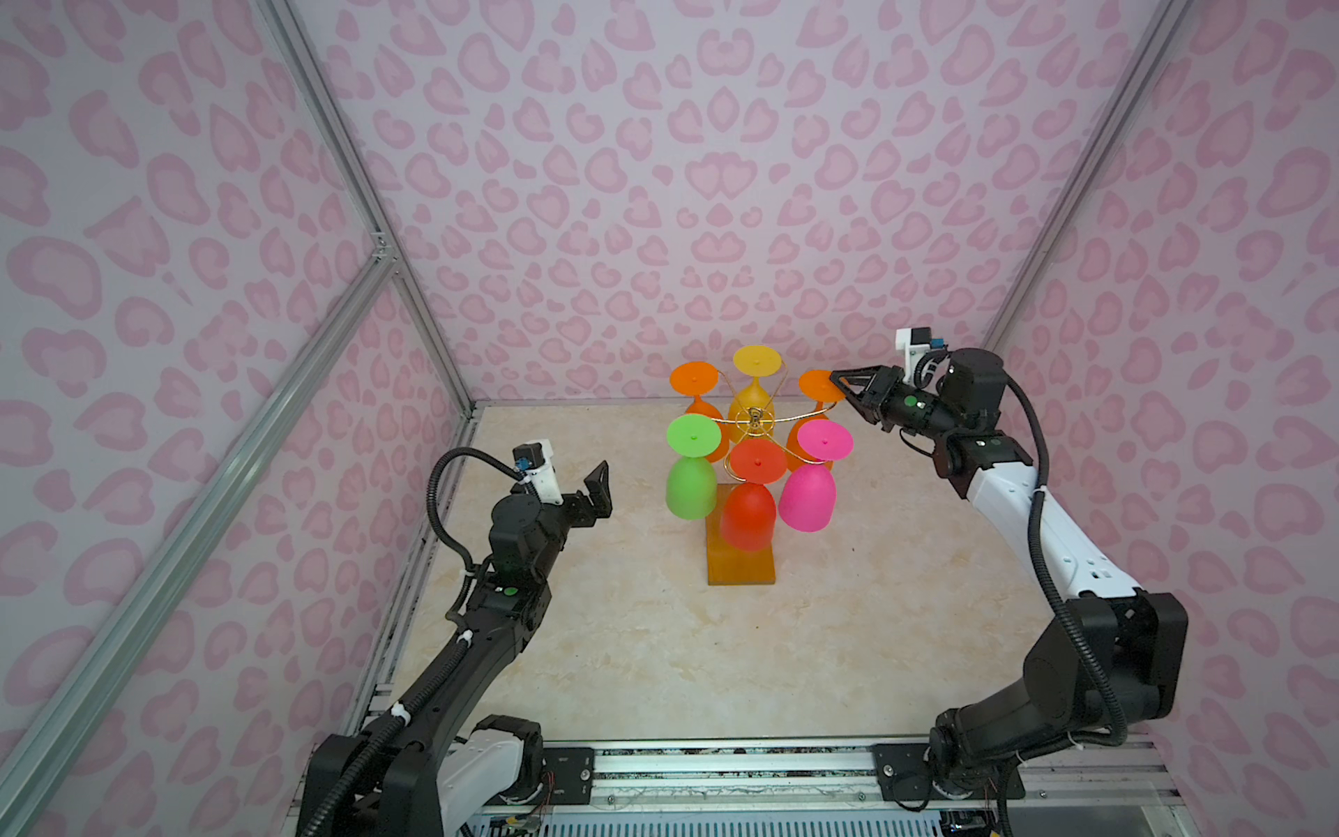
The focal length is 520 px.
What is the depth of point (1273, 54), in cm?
61.6
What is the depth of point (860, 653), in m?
0.863
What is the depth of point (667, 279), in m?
1.028
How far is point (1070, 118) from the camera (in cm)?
81.8
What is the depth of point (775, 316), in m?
1.097
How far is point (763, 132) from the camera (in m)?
0.838
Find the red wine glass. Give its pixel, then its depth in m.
(750, 507), 0.740 m
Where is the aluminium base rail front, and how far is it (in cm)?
(1125, 783), 74.3 cm
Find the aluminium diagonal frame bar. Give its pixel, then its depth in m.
(374, 270), 0.888 m
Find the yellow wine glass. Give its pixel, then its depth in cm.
(752, 416), 75.5 cm
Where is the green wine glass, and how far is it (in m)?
(692, 475), 0.771 m
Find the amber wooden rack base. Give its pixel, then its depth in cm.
(725, 563), 94.1 cm
